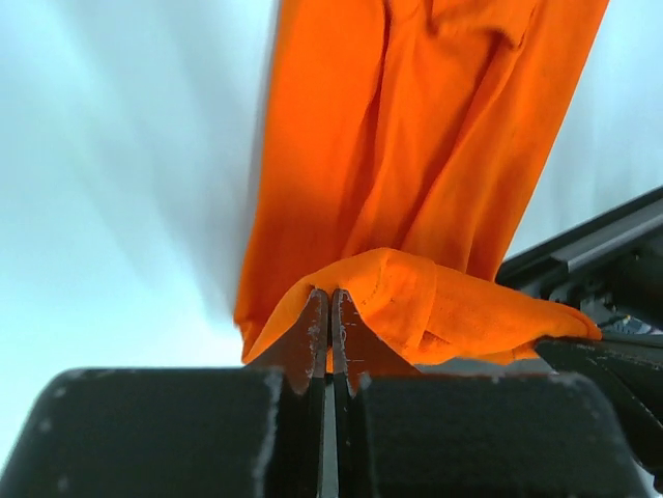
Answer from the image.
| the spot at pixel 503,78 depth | 0.265 meters. |
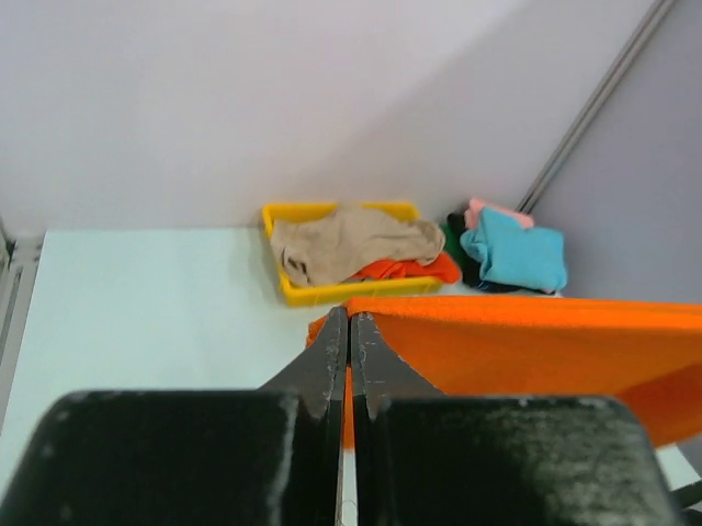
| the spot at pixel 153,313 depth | 0.730 meters. |
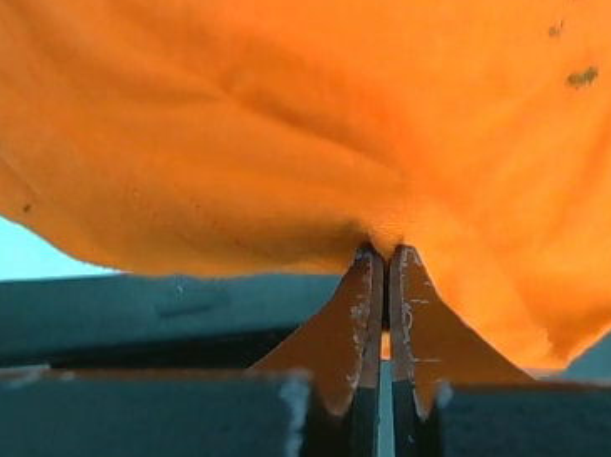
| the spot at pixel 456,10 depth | 0.200 meters. |
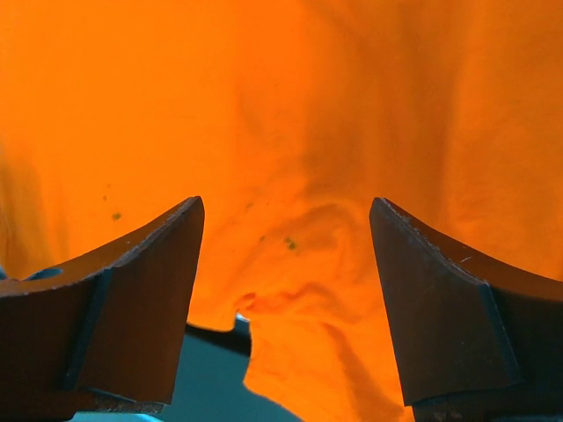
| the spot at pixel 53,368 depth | 0.062 meters. |
